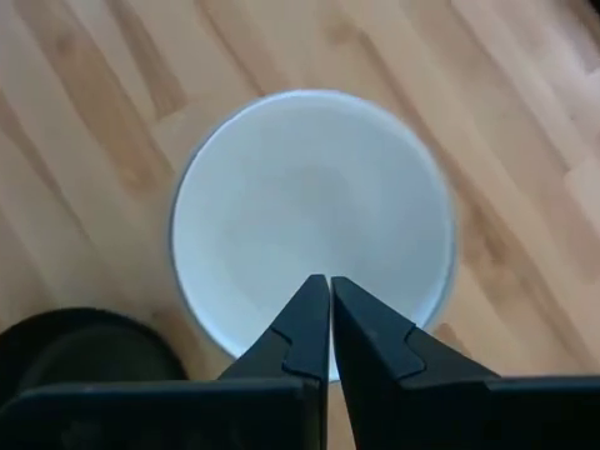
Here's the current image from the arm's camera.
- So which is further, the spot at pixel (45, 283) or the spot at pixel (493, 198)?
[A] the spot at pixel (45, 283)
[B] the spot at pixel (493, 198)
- B
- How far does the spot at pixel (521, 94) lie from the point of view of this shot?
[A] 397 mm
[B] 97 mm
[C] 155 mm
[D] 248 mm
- A
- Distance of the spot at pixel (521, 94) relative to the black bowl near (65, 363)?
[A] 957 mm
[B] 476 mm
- B
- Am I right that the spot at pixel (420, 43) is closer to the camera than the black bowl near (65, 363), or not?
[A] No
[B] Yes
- A
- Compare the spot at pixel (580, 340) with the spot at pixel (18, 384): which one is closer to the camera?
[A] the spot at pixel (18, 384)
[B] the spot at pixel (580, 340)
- A
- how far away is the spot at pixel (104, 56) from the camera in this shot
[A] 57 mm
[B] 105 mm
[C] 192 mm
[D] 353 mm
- D
